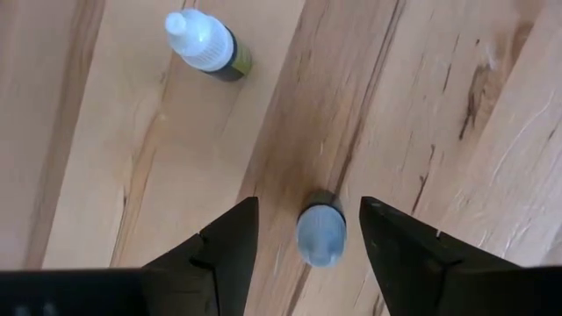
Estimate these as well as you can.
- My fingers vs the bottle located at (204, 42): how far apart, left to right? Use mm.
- left: 37 mm
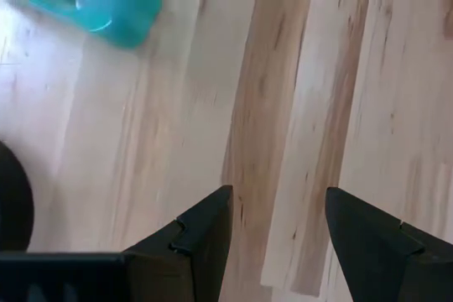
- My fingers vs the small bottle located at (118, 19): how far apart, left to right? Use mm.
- left: 117 mm
